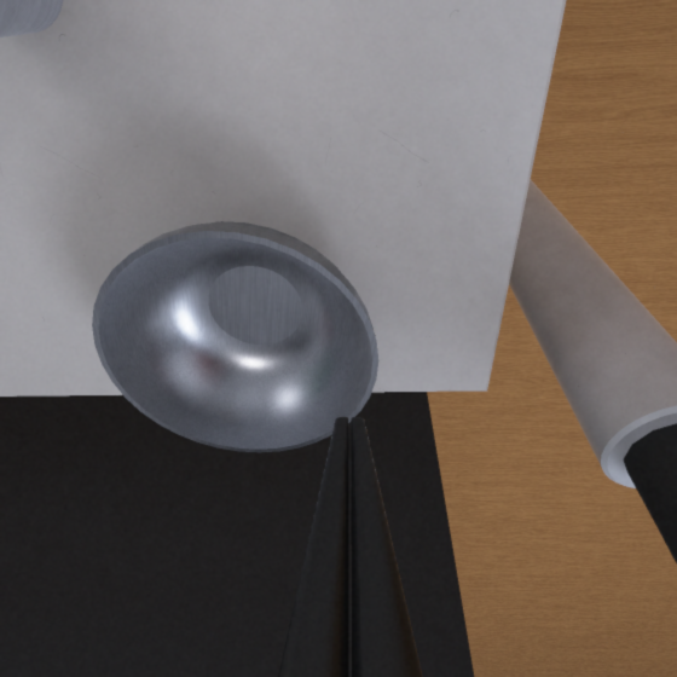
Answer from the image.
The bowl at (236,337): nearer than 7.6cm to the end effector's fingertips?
nope
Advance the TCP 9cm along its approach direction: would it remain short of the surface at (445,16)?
yep
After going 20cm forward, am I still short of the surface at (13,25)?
nope
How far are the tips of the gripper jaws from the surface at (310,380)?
16.6cm
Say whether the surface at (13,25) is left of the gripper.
yep
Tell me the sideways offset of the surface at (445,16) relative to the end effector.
right: 3.7cm
